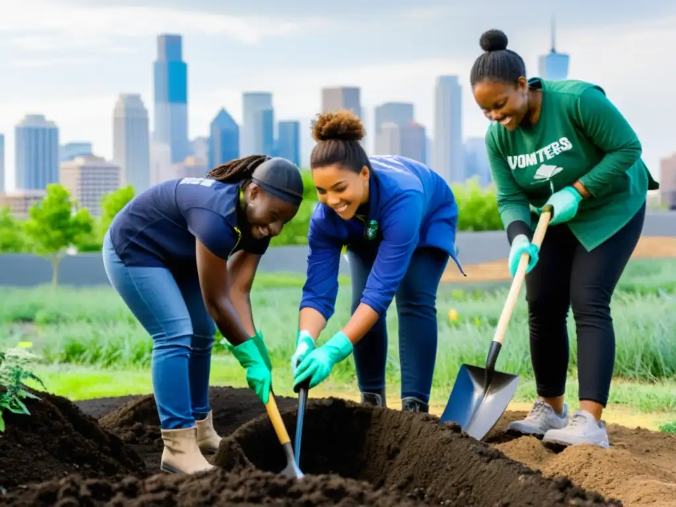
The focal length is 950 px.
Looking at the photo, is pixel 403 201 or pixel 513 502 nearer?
pixel 513 502

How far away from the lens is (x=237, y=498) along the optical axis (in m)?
2.36

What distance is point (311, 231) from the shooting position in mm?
3799

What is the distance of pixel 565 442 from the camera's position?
3908 millimetres

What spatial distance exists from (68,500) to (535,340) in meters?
2.49

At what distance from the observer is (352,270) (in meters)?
4.13

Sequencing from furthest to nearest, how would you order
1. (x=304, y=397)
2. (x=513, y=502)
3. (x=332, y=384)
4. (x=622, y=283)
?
1. (x=622, y=283)
2. (x=332, y=384)
3. (x=304, y=397)
4. (x=513, y=502)

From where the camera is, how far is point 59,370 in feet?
24.7

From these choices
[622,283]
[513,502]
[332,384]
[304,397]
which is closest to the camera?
[513,502]

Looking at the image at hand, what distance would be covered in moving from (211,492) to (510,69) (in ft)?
6.96

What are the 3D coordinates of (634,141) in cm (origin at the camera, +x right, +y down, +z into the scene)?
(122, -46, 390)

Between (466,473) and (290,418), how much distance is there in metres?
0.79

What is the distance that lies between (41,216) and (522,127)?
923 cm

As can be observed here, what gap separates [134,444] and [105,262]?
1086 mm

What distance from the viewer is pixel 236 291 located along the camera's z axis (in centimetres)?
372

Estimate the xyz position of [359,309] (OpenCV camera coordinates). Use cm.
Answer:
(8, 21, 353)

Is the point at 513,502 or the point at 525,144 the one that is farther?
the point at 525,144

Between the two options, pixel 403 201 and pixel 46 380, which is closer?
pixel 403 201

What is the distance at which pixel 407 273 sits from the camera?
12.9 feet

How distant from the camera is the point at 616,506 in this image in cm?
275

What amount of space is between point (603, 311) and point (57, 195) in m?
9.67

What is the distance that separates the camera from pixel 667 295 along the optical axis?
24.1ft

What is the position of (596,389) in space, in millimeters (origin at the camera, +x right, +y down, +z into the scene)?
(1071, 562, 3947)
